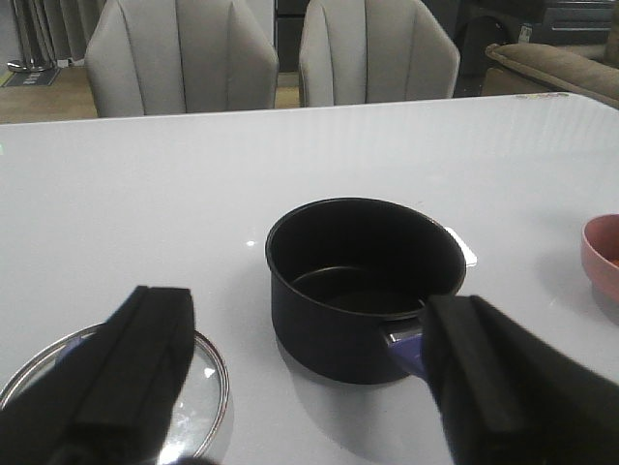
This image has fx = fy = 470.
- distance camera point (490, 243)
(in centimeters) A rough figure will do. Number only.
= 57
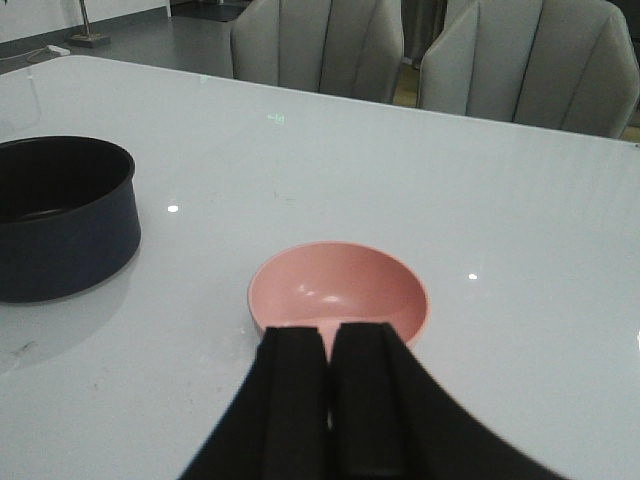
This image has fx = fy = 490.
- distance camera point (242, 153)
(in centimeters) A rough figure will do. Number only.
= 70
